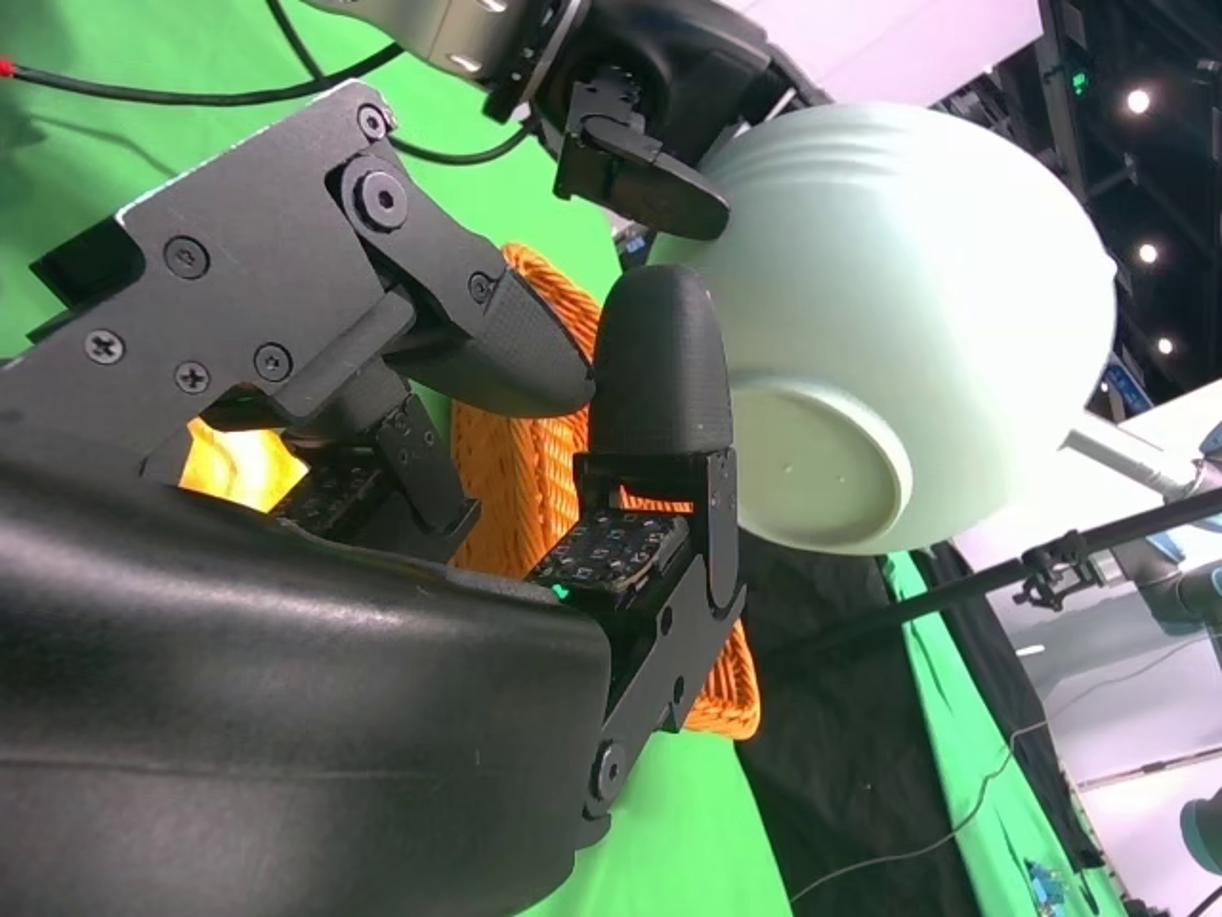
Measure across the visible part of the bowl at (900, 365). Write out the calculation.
Real span ≈ 16.7 cm
Edge pixels: (829, 107), (974, 526)
Span in pixels = √((974 - 829)² + (526 - 107)²) = 443 px
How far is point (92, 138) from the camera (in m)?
0.338
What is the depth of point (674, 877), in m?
0.422
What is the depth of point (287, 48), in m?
0.518
